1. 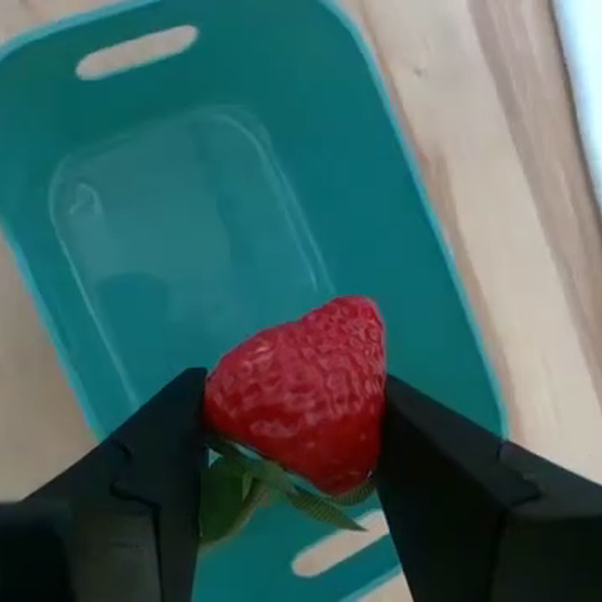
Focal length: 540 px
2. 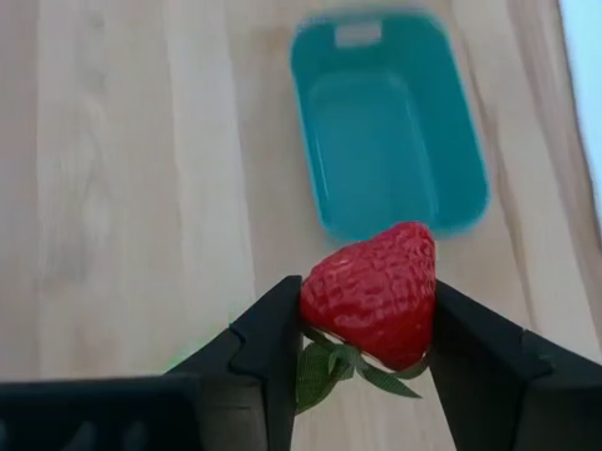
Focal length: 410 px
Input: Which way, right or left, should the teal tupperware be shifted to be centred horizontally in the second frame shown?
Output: left
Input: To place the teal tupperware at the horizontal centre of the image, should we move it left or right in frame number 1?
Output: right
